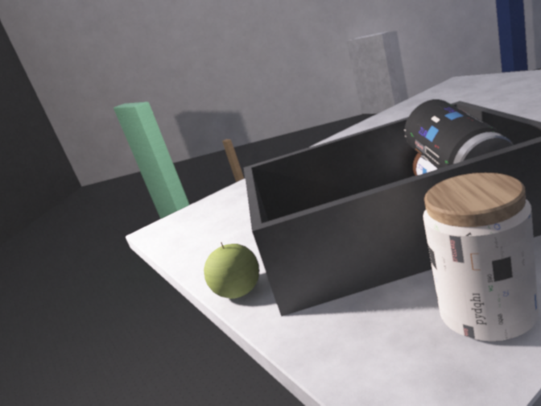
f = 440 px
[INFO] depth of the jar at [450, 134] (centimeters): 53.2
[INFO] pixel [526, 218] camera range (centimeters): 35.5
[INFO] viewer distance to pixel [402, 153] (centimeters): 73.2
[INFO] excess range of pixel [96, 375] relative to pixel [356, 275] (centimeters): 101.9
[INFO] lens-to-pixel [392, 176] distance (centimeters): 74.5
